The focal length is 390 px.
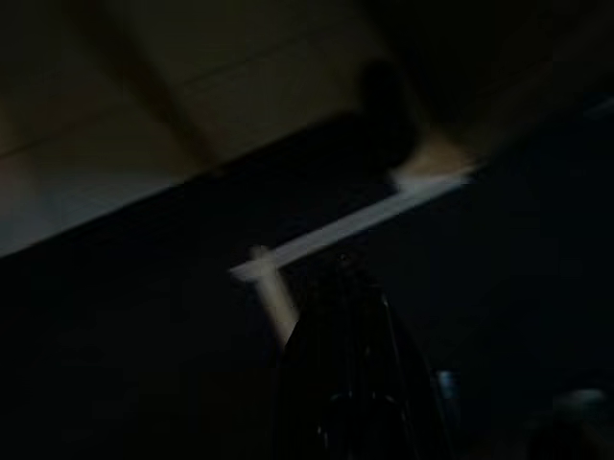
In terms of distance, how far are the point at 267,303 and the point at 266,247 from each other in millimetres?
90

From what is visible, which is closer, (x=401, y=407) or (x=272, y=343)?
(x=401, y=407)

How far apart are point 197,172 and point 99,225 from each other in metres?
0.18

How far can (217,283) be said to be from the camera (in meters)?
0.63

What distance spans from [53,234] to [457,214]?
67.8 cm

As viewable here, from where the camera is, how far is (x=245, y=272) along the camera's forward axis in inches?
24.92

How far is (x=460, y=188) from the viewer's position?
0.68 metres

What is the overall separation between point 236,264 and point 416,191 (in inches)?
13.10

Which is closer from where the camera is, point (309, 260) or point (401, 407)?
point (401, 407)

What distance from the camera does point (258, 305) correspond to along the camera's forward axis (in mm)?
626

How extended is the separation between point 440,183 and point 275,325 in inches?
14.69

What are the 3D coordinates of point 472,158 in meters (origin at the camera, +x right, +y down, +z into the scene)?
(0.274, -0.122, 0.658)

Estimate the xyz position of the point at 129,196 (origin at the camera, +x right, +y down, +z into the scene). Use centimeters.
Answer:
(-30.4, -5.6, 64.7)

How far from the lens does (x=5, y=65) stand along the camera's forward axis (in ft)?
2.37

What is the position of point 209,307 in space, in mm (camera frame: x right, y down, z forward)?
(-163, 123, 621)

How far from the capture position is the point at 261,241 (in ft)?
2.11

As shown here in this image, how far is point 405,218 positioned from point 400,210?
0.055 ft

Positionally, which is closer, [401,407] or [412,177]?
[401,407]

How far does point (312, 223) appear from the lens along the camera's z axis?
2.139ft

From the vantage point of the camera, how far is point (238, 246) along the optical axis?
640 mm

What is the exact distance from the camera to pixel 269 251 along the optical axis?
2.101ft
